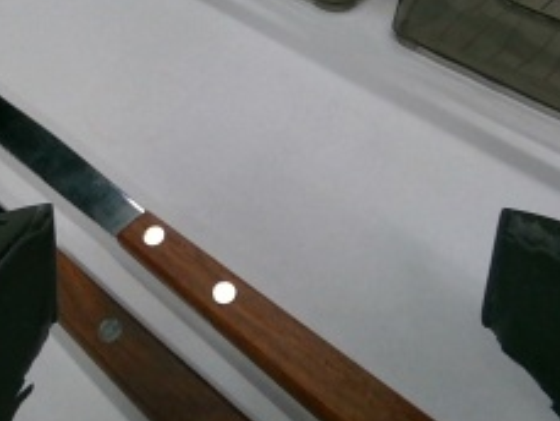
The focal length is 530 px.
Estimate the camera's range to point column 424, row 84. Report lengths in inches.
7.9
Now determine: the knife seen at column 213, row 290 or point column 394, row 77, which is farther from the camera?
point column 394, row 77
nearer the camera? point column 174, row 67 or point column 504, row 194
point column 504, row 194
Say which is nearer to the lens: point column 40, row 189 or point column 233, row 419.
point column 233, row 419
What is the depth value of point column 226, row 184? Report lengths in inches.
6.6
how far away is point column 226, row 184 from the knife seen at column 213, row 290
Report lengths in inches.
1.7
Measure the straight-line distance from point column 233, row 419 to point column 174, row 67. Report lengths in inches.
5.4
